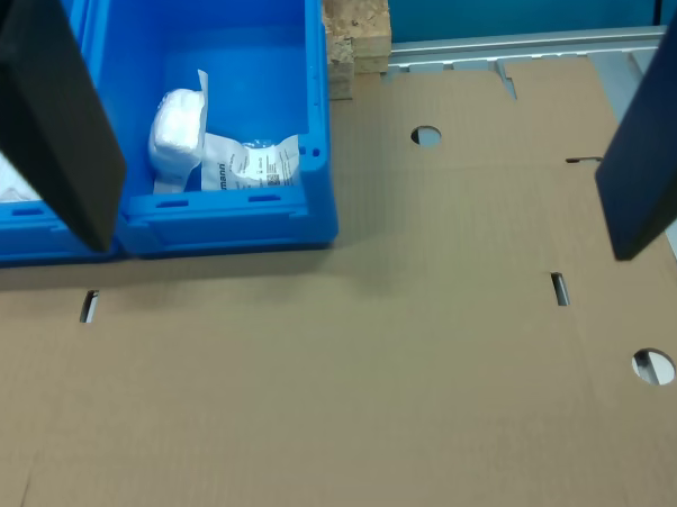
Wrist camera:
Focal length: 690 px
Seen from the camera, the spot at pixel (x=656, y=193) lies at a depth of 10.0 centimetres.
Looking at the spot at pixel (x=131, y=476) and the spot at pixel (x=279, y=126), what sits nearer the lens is the spot at pixel (x=131, y=476).
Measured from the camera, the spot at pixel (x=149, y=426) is 41.2 centimetres away.
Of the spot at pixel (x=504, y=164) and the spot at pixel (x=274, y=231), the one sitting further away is the spot at pixel (x=504, y=164).
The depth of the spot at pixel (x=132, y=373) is 43.5 centimetres.
